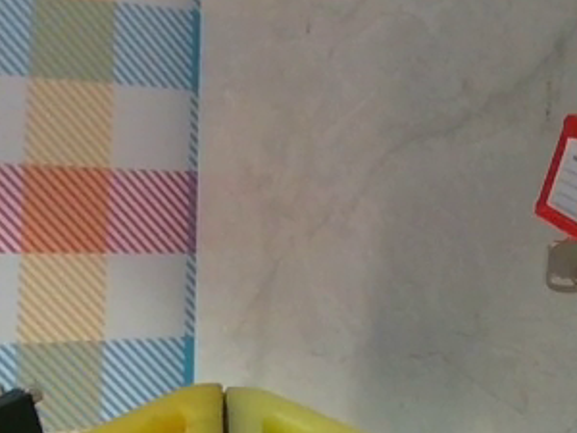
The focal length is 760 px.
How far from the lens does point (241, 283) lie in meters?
0.648

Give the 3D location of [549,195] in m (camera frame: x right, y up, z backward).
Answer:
(0.107, 0.010, -0.324)

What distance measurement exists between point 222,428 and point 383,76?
402mm

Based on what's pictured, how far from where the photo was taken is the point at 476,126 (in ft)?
1.287

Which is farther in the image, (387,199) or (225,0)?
(225,0)

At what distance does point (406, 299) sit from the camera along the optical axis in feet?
1.458

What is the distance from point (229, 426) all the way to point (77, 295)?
70.1 cm

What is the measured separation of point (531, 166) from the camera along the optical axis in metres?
0.360

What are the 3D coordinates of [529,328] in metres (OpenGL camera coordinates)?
(0.109, -0.050, -0.363)

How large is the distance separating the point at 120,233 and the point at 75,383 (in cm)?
15.4

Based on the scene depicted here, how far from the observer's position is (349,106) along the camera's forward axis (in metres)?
0.499

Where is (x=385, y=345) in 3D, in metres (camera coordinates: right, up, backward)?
(0.056, -0.075, -0.462)

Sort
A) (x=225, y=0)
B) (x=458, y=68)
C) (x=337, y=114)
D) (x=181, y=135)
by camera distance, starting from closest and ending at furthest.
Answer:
(x=458, y=68), (x=337, y=114), (x=225, y=0), (x=181, y=135)

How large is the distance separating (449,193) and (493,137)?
0.043m

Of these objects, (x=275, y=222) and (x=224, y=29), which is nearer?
(x=275, y=222)

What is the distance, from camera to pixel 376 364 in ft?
1.542

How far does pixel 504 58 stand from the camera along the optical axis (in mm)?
374

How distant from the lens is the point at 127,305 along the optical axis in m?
0.771

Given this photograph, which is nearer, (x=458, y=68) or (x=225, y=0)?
(x=458, y=68)

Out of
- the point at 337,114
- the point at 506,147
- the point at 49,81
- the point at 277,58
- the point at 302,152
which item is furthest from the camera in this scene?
the point at 49,81

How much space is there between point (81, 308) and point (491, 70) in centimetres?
50.8

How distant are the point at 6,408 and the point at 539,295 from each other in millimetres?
261

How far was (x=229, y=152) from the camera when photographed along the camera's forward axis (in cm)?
67.3
